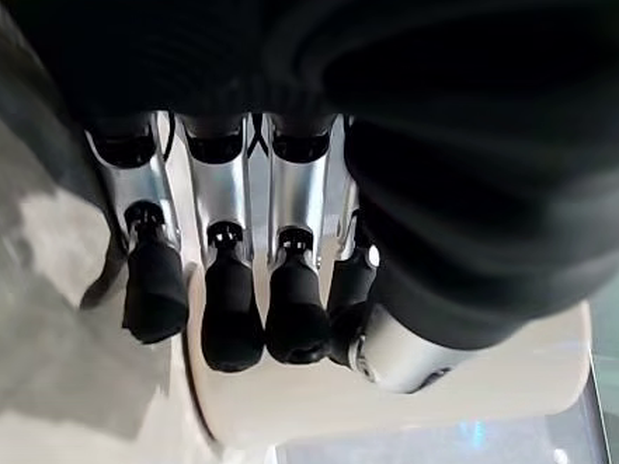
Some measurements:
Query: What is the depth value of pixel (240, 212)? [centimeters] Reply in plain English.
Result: From where the picture was taken, pixel (240, 212) is about 13.7 cm away.
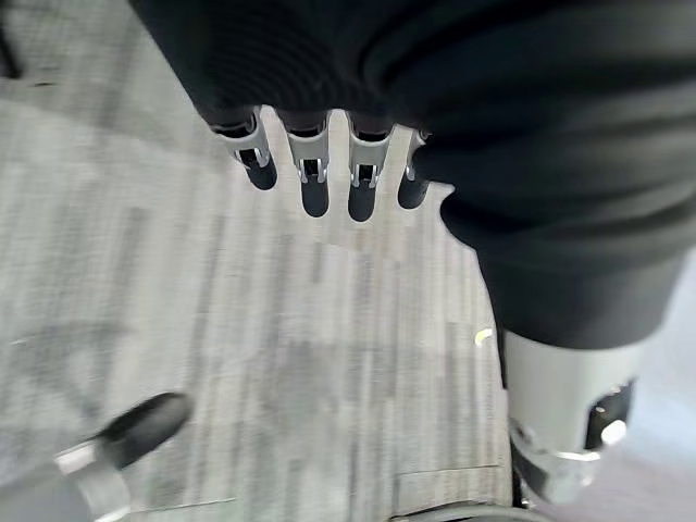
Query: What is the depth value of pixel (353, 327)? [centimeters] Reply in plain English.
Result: From where the picture was taken, pixel (353, 327) is about 74.1 cm away.
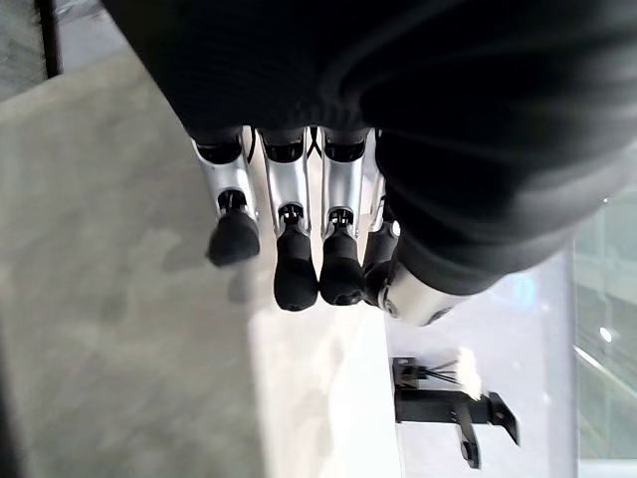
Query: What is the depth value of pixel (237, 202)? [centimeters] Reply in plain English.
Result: From where the picture was taken, pixel (237, 202) is about 12.7 cm away.
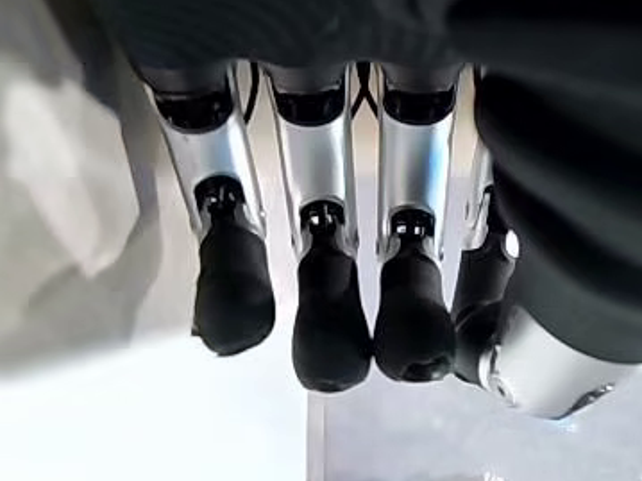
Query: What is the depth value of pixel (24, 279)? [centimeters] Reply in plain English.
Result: From where the picture was taken, pixel (24, 279) is about 10.2 cm away.
